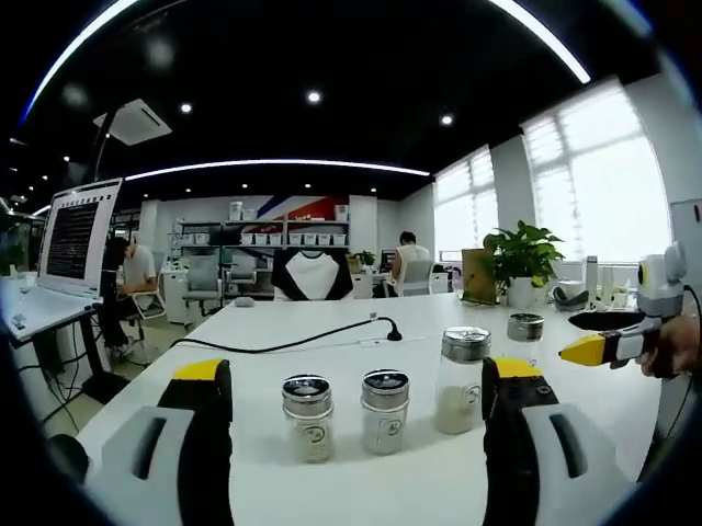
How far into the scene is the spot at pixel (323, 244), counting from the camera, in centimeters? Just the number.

494.1

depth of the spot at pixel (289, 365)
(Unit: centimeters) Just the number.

38.3

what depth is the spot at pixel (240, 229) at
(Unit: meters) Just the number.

3.402

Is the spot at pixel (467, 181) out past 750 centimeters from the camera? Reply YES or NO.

NO

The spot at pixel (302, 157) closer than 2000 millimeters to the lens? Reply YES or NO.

NO

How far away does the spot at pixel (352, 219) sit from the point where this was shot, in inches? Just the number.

205.0

